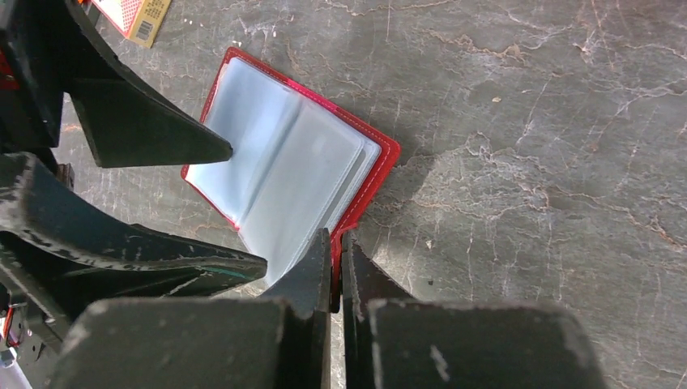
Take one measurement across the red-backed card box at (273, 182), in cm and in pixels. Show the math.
Actual size ≈ 10.0 cm
Opposite edges: (244, 242), (317, 94)
Apparent size = √((317 - 244)² + (242 - 94)²) = 165 px
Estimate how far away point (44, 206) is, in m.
0.089
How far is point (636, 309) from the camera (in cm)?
13.5
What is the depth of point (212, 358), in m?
0.031
